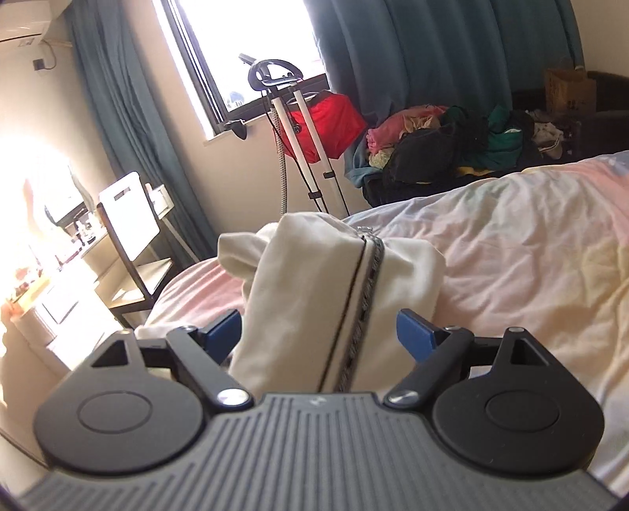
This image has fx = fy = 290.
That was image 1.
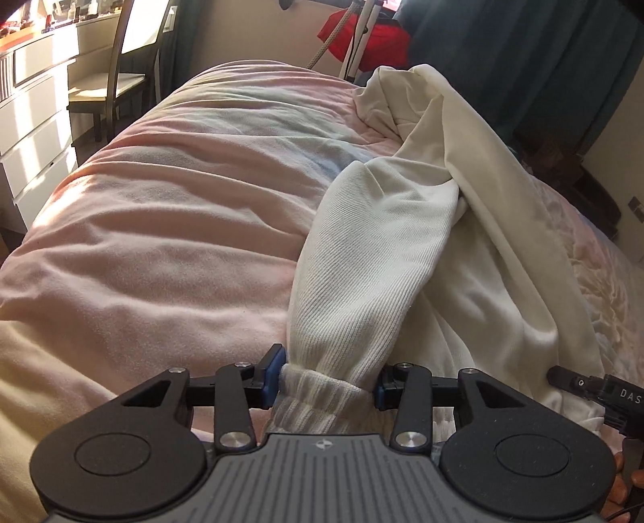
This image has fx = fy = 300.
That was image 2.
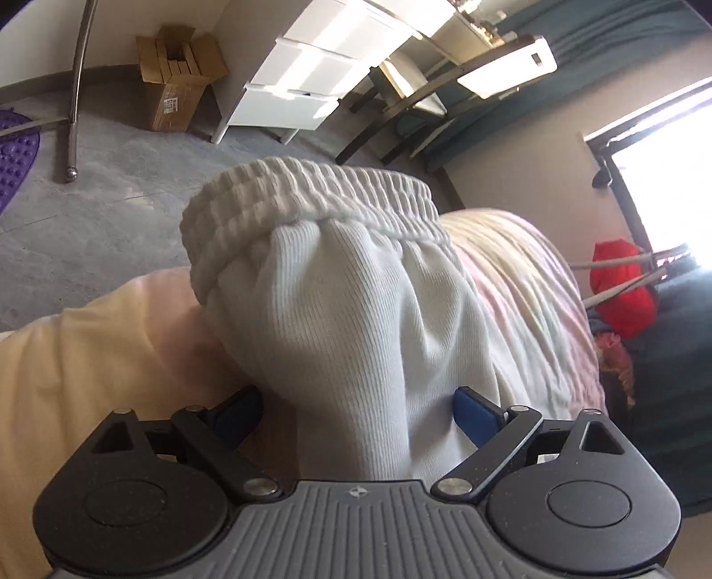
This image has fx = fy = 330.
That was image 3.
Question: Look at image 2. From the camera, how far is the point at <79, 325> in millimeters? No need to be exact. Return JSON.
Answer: {"answer_mm": 138}

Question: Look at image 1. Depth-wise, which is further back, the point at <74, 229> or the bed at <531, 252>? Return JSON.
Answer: {"answer": "point at <74, 229>"}

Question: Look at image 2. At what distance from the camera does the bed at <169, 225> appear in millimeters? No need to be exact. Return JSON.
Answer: {"answer_mm": 202}

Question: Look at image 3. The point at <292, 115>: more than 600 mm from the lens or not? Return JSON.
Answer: {"answer": true}

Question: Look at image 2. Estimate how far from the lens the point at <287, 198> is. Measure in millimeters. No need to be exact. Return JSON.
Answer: {"answer_mm": 263}

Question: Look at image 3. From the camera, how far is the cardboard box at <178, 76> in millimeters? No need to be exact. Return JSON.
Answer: {"answer_mm": 617}

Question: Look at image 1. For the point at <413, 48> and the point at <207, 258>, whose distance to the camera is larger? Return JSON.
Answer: {"answer": "point at <207, 258>"}

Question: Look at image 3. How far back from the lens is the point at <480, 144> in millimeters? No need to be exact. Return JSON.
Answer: {"answer_mm": 1565}

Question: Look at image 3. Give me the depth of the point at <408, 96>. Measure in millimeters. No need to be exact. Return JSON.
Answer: {"answer_mm": 973}

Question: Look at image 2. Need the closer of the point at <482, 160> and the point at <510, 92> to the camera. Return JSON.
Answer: {"answer": "point at <482, 160>"}

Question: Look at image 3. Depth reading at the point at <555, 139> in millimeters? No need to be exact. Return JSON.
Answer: {"answer_mm": 1298}

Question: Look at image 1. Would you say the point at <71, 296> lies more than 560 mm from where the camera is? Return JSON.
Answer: {"answer": true}

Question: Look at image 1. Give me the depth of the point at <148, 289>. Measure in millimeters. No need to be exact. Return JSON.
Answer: {"answer_mm": 1256}

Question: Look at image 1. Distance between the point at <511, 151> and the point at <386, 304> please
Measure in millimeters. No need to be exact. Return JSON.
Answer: {"answer_mm": 941}

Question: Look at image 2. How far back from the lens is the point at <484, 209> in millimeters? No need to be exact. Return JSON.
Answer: {"answer_mm": 307}

